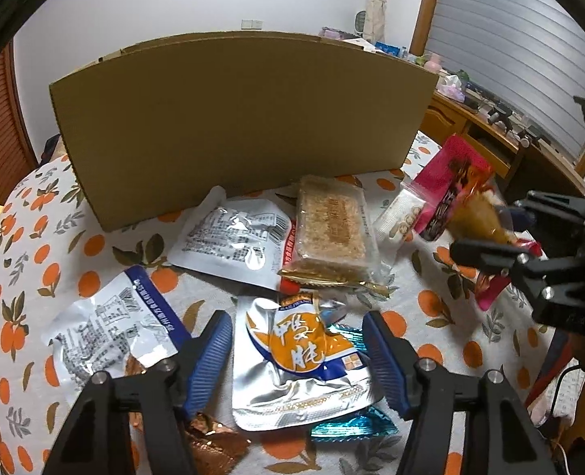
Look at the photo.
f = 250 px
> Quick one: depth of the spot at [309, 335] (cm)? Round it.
11
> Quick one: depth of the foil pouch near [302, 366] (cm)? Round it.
10
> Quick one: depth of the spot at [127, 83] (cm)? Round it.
9
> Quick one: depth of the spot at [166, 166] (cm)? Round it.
14
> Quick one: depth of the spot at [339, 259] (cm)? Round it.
13
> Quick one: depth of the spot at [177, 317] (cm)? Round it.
12
